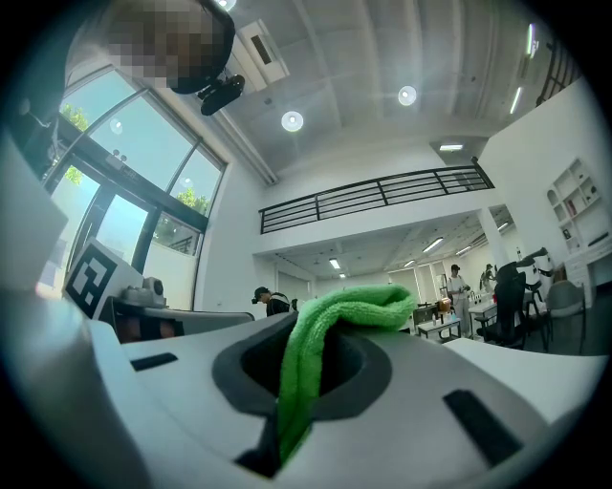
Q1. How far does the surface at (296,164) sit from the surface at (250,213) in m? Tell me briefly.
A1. approx 1.93 m

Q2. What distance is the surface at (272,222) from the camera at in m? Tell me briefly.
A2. Close to 3.54 m.

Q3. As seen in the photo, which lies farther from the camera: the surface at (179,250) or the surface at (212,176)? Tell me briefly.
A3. The surface at (212,176), I'd say.

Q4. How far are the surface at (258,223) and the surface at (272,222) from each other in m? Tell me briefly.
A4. Approximately 0.39 m.

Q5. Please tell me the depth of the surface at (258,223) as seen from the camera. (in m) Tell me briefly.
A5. Somewhere near 3.64 m.

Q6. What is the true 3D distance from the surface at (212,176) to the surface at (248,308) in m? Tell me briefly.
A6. Around 3.03 m.

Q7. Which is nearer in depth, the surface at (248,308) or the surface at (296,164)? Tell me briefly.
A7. The surface at (248,308) is nearer.

